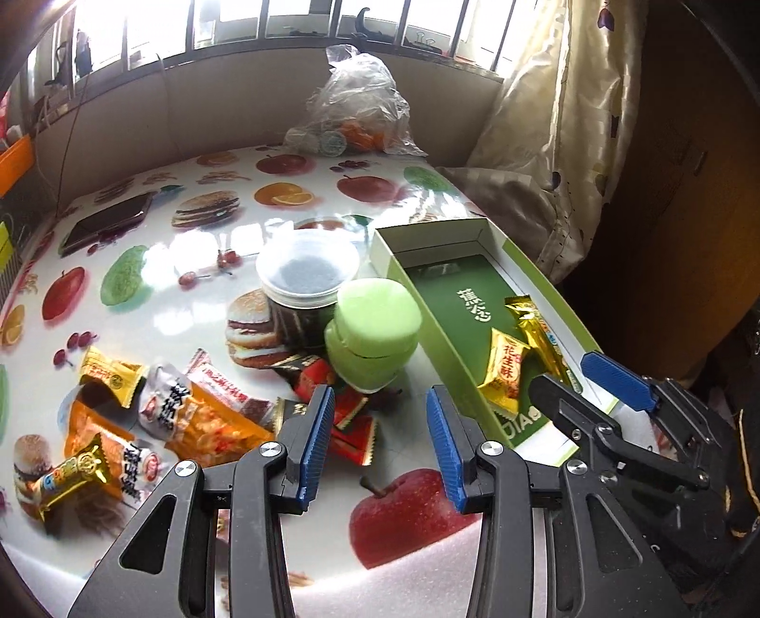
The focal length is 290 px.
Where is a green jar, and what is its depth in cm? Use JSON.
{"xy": [375, 328], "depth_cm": 15.8}
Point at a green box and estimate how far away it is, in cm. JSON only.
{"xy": [536, 279], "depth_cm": 26.9}
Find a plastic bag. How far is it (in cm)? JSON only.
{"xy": [356, 108], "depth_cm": 37.7}
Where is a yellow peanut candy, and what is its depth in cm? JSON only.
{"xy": [506, 376], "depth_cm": 20.1}
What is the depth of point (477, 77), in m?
0.500
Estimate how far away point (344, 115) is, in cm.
38.9
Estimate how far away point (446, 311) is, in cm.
25.7
